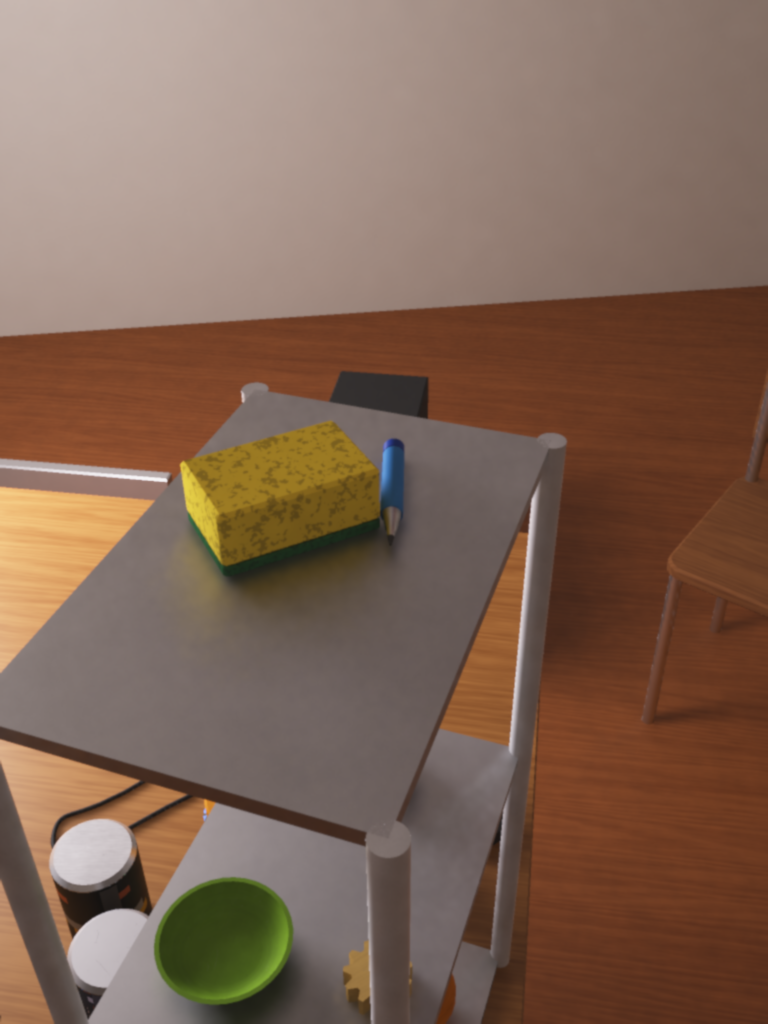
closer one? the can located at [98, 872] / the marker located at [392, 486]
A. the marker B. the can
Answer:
A. the marker
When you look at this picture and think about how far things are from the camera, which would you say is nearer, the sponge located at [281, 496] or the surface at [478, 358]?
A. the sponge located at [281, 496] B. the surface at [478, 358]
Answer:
A. the sponge located at [281, 496]
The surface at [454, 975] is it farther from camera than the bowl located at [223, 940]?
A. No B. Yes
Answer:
B. Yes
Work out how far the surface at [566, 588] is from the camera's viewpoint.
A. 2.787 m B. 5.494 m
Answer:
A. 2.787 m
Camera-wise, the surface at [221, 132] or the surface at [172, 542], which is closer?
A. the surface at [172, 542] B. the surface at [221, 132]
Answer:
A. the surface at [172, 542]
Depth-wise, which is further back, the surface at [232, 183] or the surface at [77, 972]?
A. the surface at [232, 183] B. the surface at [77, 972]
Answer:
A. the surface at [232, 183]
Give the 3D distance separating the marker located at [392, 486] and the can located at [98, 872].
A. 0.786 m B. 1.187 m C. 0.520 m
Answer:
C. 0.520 m
